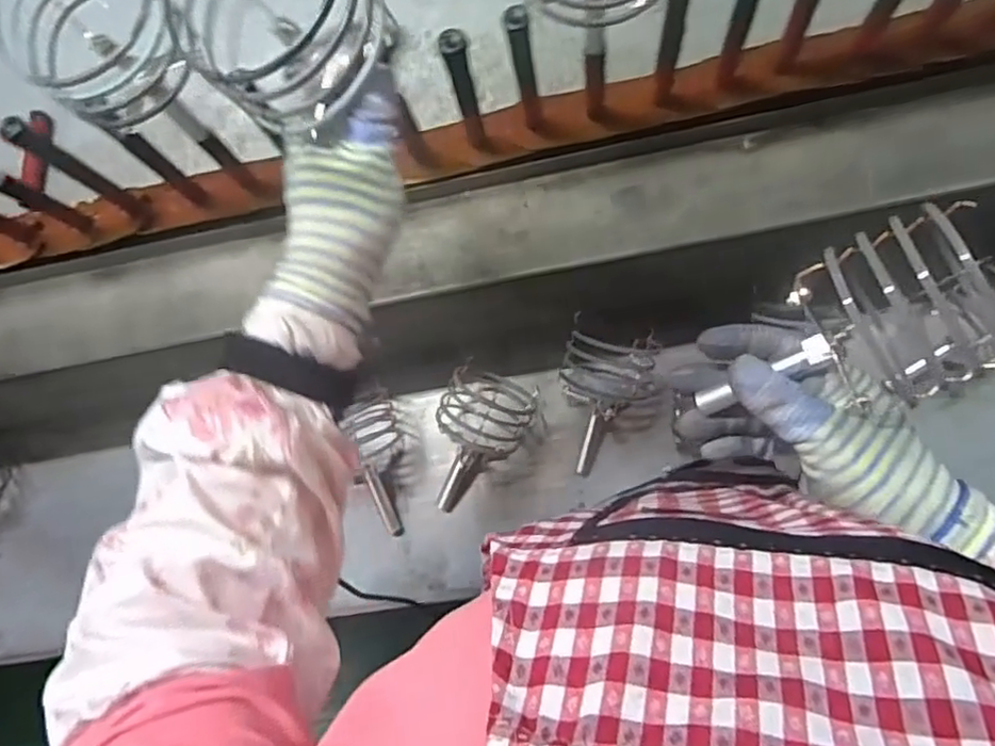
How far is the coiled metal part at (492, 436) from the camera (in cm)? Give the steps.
Endpoints: (457, 366), (457, 505)
Physical span ≈ 14.4 cm
Span in the image = 505 - 366 = 139 px
Focal length ≈ 690 px
Distance = focal length * physical span / span in the image = 690 * 14.4 / 139 = 71.5 cm
